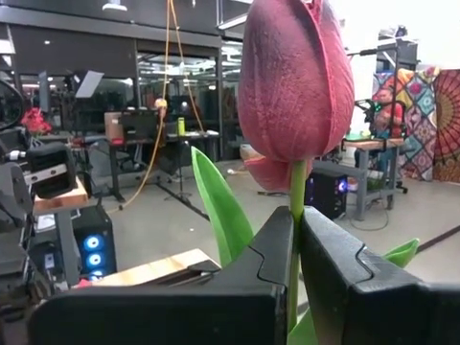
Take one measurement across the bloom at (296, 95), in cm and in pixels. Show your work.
Physical span ~ 3.7 cm
Opposite edges: (238, 95), (354, 95)
Apparent span = 354 - 238 = 116 px
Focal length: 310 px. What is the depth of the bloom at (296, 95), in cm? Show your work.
Depth = focal length * physical span / apparent span = 310 * 3.7 / 116 = 9.9 cm
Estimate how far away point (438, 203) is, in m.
3.87
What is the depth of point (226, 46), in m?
5.29
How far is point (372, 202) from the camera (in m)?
3.86
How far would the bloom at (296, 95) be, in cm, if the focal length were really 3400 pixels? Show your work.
Depth = focal length * physical span / apparent span = 3400 * 3.7 / 116 = 108.4 cm
